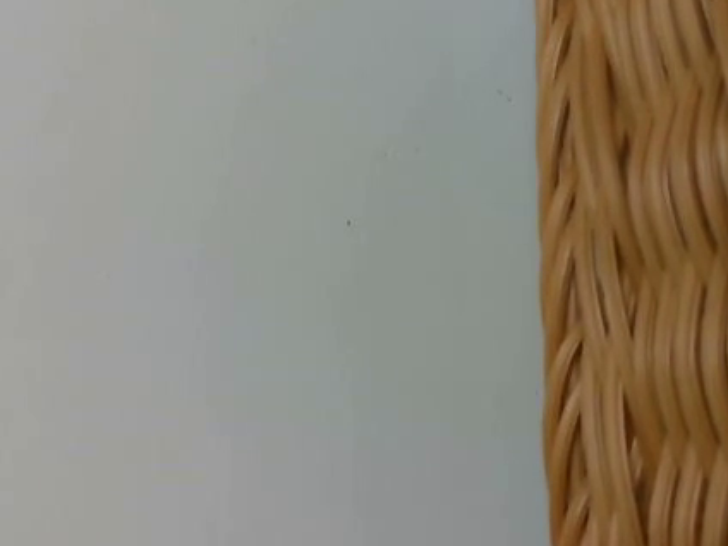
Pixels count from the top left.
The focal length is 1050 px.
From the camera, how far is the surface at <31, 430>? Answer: I'd estimate 23.5 centimetres.
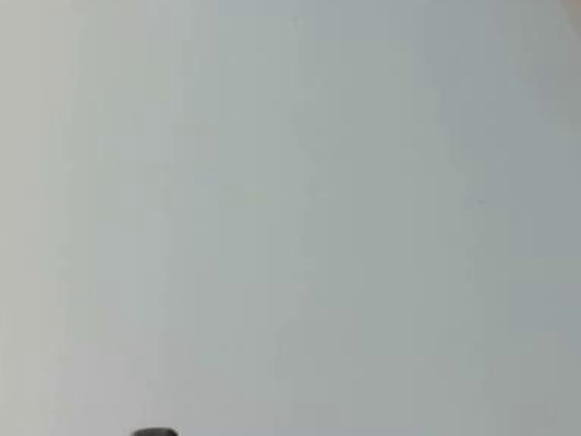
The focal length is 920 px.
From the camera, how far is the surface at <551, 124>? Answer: I'd estimate 58.1 centimetres.
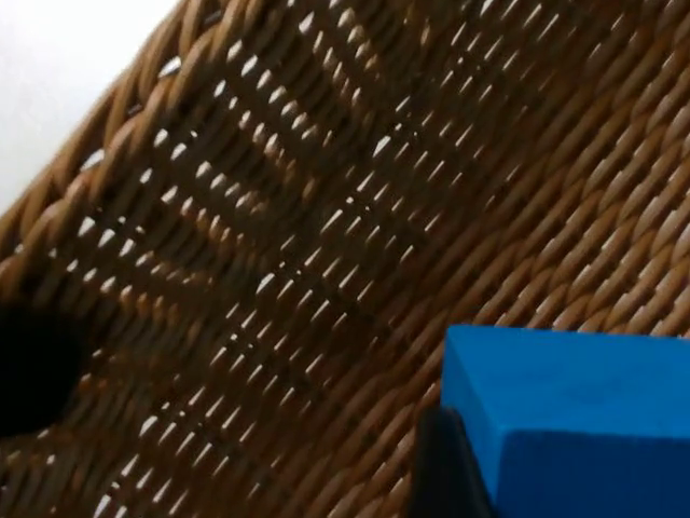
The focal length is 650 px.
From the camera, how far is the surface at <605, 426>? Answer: I'd estimate 9.3 centimetres.
